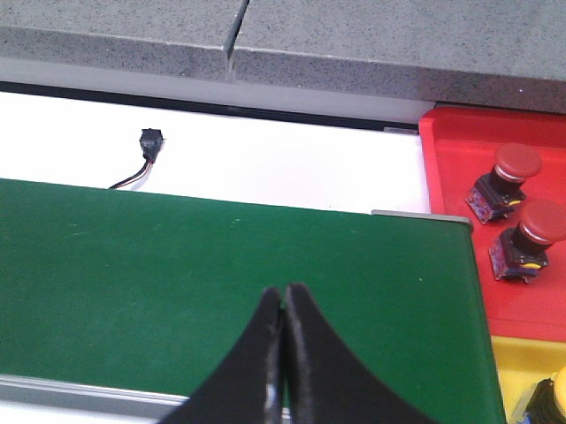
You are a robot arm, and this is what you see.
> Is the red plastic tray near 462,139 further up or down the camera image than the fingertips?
Up.
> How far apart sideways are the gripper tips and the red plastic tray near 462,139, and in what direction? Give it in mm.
194 right
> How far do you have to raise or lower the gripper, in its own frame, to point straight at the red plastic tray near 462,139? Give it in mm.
33 down
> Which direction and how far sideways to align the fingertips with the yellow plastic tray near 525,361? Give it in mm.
180 right
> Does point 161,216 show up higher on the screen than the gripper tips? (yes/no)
Yes.
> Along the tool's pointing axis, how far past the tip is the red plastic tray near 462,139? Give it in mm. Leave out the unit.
378
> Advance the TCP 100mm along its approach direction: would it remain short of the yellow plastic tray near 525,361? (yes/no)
Yes.
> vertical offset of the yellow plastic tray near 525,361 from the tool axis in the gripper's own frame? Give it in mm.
157 down
